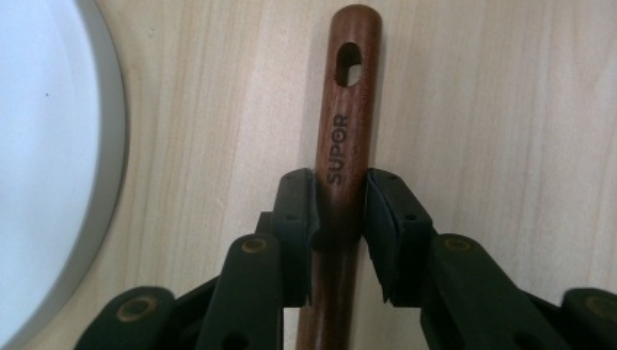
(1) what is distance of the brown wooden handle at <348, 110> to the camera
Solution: 10.5 cm
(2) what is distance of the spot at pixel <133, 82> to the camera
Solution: 12.4 cm
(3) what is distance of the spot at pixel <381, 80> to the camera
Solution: 11.6 cm
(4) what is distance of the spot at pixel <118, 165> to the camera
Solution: 12.3 cm
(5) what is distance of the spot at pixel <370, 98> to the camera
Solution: 10.5 cm
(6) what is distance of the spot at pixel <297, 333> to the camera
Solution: 9.6 cm
